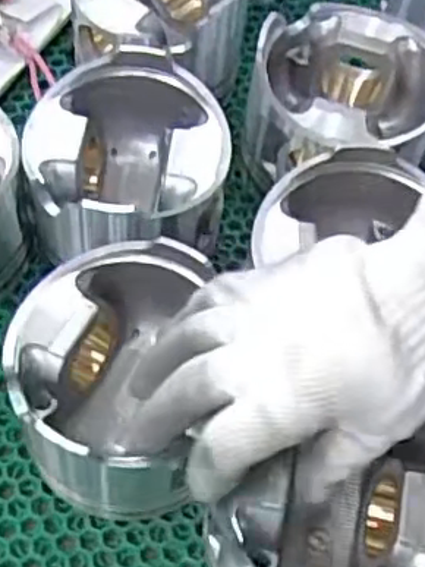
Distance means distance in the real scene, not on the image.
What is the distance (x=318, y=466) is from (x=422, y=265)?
0.097 meters

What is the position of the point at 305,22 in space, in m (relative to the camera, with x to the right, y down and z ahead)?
(0.056, -0.159, 0.508)

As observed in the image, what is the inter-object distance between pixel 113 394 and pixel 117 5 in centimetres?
23.7

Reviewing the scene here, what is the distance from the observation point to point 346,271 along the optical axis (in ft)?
1.052

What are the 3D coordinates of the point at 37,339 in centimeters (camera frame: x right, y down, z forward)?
(-8.3, 2.6, 38.4)

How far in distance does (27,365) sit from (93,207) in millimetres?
84

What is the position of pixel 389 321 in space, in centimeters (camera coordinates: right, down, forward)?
(6.4, 1.4, 30.8)

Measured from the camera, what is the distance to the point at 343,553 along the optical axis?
1.294ft

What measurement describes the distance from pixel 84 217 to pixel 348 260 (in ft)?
0.466

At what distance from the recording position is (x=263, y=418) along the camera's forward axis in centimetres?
30.7

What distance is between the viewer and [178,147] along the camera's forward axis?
1.478ft

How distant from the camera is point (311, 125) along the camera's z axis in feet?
1.522

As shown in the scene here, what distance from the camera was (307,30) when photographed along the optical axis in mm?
507

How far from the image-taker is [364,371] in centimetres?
30.5

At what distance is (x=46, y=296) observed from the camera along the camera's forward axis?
395mm

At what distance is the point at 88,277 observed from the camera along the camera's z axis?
40.1cm
